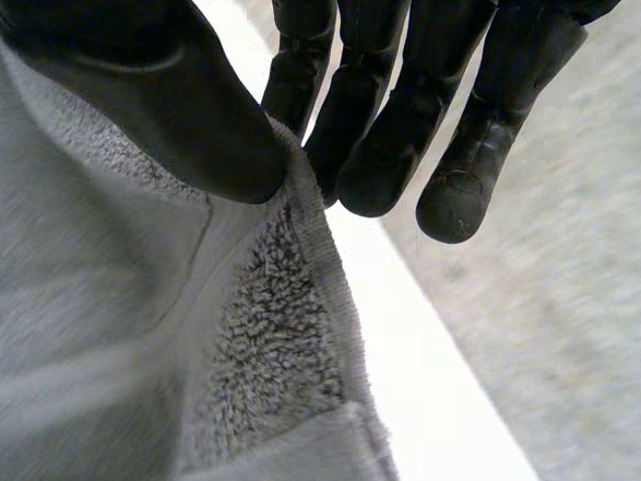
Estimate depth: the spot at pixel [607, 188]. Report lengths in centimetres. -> 57.7 centimeters
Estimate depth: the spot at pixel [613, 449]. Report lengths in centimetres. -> 59.5 centimeters
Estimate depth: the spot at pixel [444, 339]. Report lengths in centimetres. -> 70.3 centimeters
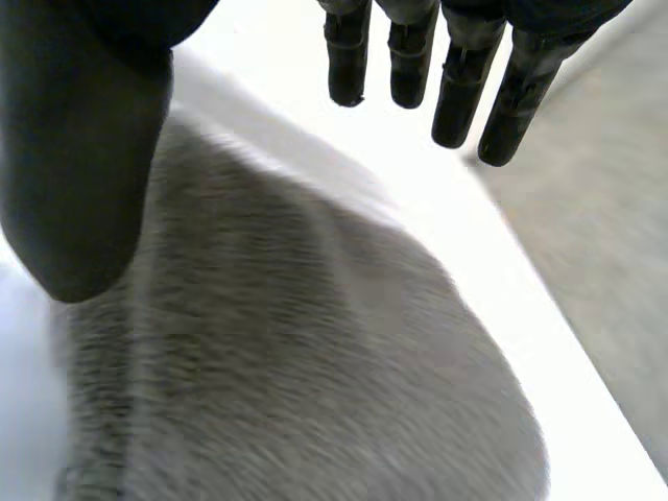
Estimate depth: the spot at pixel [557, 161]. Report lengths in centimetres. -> 73.4 centimeters
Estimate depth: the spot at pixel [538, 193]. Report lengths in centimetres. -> 74.4 centimeters
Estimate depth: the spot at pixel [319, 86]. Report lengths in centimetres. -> 53.7 centimeters
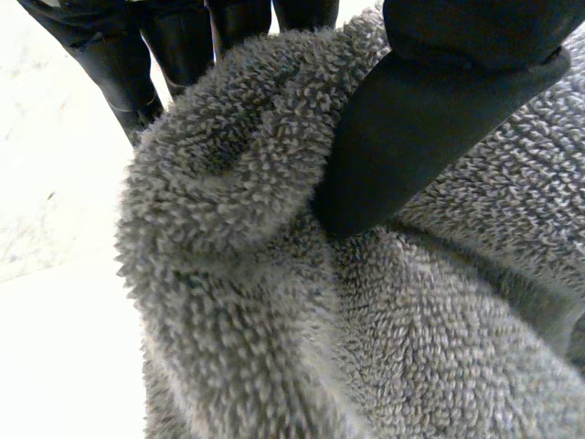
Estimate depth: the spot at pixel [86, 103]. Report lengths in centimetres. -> 48.2 centimeters
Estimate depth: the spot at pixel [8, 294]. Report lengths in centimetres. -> 45.1 centimeters
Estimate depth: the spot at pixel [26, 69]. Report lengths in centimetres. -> 43.9 centimeters
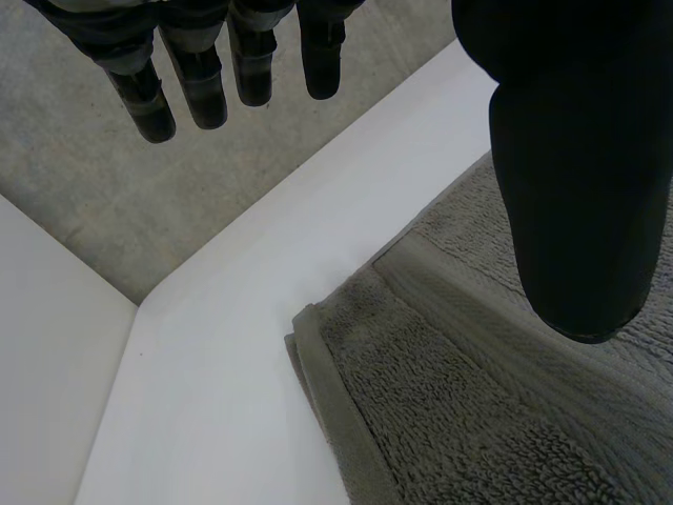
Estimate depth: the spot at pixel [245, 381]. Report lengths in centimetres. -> 29.3 centimeters
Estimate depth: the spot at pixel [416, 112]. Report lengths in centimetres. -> 50.3 centimeters
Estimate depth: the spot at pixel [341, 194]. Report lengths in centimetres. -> 45.2 centimeters
